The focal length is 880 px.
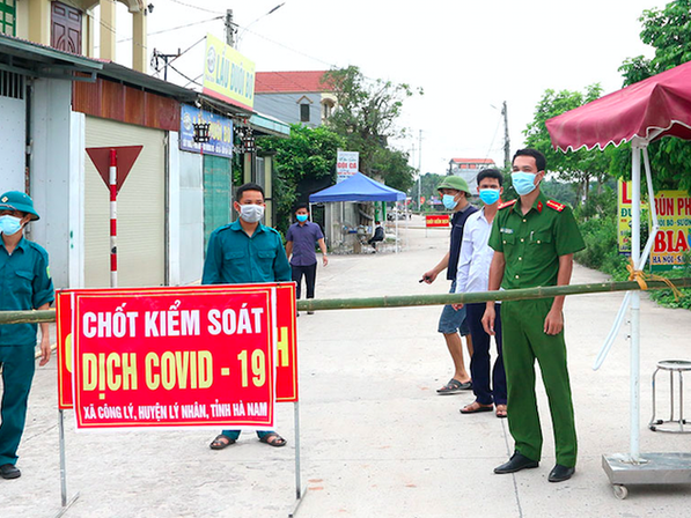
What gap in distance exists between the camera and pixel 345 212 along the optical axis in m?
42.8

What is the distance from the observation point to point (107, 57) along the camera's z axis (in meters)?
26.5

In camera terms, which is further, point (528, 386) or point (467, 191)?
point (467, 191)

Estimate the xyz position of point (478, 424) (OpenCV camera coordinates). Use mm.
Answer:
(1035, 1291, 6826)

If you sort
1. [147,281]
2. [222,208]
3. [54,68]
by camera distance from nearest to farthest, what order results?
[54,68] < [147,281] < [222,208]

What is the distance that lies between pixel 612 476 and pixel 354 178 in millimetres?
26809

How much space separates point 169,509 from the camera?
4947 millimetres

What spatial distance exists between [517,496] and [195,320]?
211 centimetres

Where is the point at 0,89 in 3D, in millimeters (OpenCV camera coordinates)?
(-5156, -2535, 13151)

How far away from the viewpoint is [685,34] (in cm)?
1476

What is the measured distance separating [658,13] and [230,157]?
11.5 metres

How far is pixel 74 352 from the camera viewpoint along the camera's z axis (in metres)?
4.81

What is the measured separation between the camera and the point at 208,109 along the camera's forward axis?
20909 millimetres

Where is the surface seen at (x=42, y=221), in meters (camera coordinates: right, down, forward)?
(-4.90, -0.61, 14.21)

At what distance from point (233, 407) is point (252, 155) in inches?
860

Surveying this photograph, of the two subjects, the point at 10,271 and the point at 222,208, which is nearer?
the point at 10,271

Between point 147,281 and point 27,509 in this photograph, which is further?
point 147,281

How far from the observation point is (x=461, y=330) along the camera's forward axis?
773 cm

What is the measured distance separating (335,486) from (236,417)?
86 centimetres

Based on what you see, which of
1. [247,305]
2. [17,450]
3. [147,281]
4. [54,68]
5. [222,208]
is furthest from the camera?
[222,208]

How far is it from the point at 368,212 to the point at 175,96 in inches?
1233

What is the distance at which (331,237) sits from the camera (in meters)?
37.2

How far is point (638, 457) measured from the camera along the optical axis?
5.11 meters
